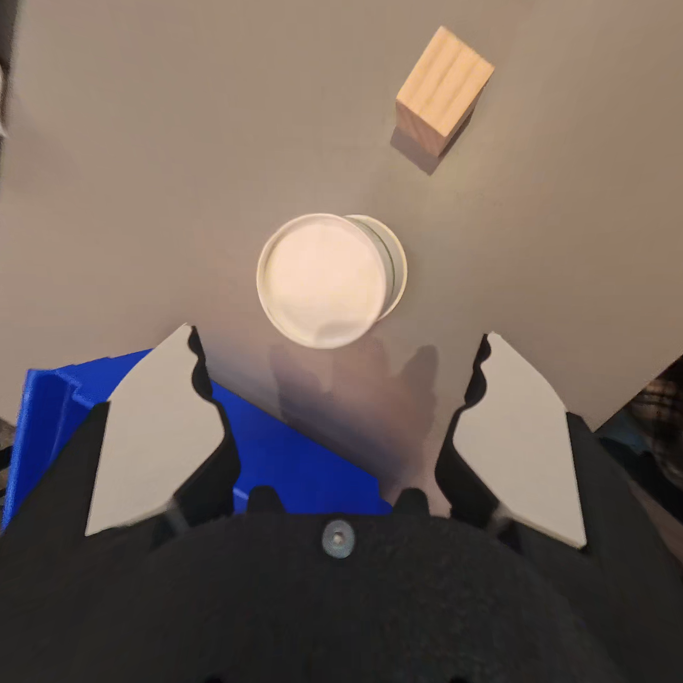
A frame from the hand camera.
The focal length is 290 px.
Input: Need depth of the surface at (205, 464) from the camera. (in millimetres)
Output: 64
Input: Depth to the surface at (118, 316), please. (in millimetres)
Output: 293
Input: depth of the surface at (147, 138)
(in millimetres)
Output: 240
Input: Camera distance of the surface at (617, 232)? (in millimetres)
Output: 199
Input: Estimate the distance that separates the surface at (617, 232) and the surface at (410, 196). (in millimetres)
Output: 145
Input: From the camera's point of view, which is nearer: the surface at (366, 127) or the surface at (476, 78)?
Output: surface at (476, 78)
Input: Camera distance of the surface at (410, 196)? (in millimetres)
Output: 216
